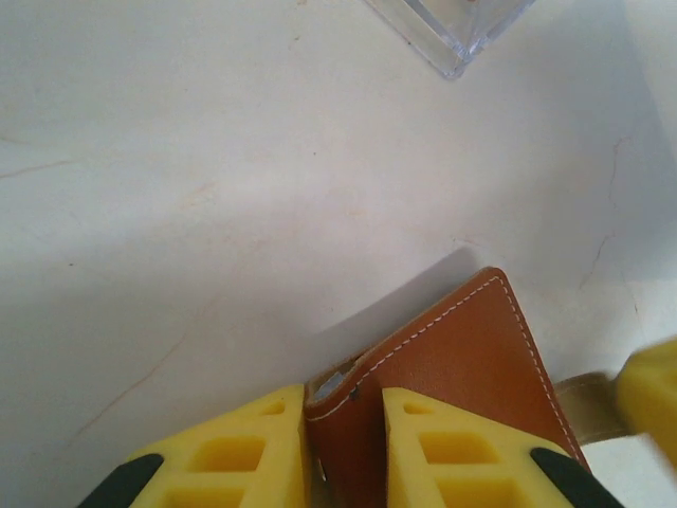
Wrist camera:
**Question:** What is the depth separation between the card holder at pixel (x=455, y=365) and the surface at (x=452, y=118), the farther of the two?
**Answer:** 0.035 meters

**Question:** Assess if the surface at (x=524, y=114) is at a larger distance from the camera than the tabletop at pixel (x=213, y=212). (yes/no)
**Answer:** yes

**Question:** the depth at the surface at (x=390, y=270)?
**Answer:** 0.118 meters

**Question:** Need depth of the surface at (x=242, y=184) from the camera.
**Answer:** 0.099 meters

